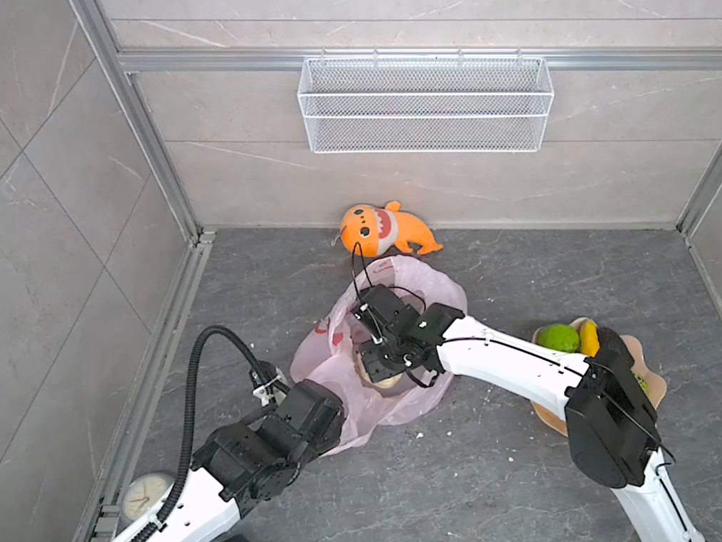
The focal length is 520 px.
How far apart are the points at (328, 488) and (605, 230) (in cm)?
83.9
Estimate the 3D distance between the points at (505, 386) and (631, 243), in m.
0.746
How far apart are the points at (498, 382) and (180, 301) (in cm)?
80.6
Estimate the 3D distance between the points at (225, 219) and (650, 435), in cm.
103.4
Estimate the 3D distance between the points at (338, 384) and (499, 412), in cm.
31.9
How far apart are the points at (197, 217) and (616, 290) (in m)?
0.984
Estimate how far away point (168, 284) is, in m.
1.186
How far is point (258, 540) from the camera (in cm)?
80.5
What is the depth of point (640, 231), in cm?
123.3
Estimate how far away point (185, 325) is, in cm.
106.6
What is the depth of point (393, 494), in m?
0.849
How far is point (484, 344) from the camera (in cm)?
61.8
